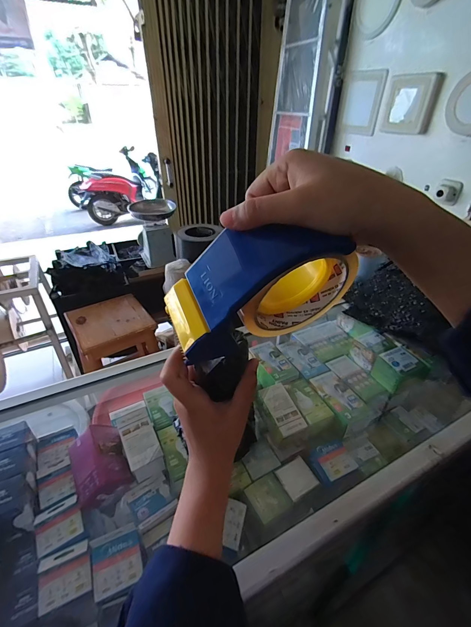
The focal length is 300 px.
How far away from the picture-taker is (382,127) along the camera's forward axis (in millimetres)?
1390

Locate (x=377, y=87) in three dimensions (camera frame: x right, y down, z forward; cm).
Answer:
(65.0, -103.4, 136.3)

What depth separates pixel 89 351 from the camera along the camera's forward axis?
1.214 m

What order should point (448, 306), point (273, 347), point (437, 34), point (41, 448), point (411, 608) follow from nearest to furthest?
1. point (448, 306)
2. point (41, 448)
3. point (273, 347)
4. point (437, 34)
5. point (411, 608)

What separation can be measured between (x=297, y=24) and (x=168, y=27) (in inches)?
30.00

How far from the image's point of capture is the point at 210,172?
2.317m

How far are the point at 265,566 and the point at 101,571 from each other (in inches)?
9.68

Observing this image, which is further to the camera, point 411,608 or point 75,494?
point 411,608

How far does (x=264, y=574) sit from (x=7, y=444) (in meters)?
0.442

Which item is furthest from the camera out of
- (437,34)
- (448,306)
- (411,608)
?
(411,608)

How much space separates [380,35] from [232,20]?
109.8 cm

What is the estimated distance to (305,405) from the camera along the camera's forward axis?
580 millimetres

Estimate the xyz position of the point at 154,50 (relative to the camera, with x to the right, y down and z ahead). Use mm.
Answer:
(-484, -1571, 1777)

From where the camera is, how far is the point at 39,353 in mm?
2102

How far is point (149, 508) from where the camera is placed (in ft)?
1.553

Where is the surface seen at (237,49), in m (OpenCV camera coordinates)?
(0.017, -1.789, 2.021)

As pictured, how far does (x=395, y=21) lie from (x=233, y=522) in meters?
1.888

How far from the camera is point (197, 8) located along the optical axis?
1786mm

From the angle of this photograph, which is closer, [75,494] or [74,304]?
[75,494]

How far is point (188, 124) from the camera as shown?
6.813 feet

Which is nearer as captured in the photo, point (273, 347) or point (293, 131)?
point (273, 347)

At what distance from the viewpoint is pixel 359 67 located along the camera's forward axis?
1.467 metres

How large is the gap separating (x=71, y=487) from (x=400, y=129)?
1.696 meters
